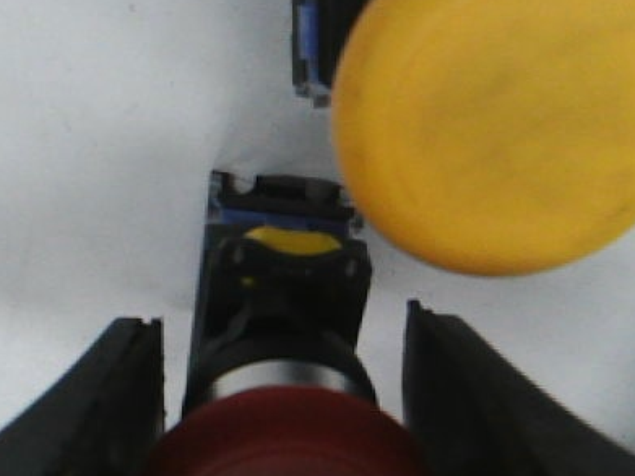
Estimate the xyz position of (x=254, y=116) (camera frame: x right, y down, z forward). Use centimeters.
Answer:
(-1.2, -2.4, 15.5)

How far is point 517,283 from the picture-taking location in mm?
179

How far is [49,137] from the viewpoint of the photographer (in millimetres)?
152

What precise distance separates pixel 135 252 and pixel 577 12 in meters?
0.113

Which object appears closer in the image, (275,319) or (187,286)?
(275,319)

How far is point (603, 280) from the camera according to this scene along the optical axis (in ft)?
0.594

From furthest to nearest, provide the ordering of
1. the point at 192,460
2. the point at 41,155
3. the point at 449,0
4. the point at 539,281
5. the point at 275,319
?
the point at 539,281
the point at 41,155
the point at 275,319
the point at 192,460
the point at 449,0

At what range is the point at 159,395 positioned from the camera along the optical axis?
0.126 meters

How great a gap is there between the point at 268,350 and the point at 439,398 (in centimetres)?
2.5

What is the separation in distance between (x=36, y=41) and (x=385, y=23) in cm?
9.1

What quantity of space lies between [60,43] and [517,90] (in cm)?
9.7

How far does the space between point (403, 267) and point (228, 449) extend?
3.42 inches

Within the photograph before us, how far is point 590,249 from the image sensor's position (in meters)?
0.088

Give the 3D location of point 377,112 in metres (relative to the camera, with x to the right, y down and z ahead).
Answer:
(0.006, -0.012, 0.077)

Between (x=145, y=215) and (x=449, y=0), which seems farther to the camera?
(x=145, y=215)

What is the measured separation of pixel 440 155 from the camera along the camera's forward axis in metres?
0.080

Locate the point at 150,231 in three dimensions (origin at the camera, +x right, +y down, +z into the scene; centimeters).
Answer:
(-3.5, -0.1, 16.4)

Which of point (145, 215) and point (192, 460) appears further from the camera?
point (145, 215)

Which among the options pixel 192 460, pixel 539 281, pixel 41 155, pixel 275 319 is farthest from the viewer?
pixel 539 281

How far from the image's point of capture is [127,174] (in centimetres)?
15.7

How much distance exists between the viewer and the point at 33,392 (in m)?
0.179

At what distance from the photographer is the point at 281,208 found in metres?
0.147

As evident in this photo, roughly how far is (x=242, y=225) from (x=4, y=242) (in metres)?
0.057
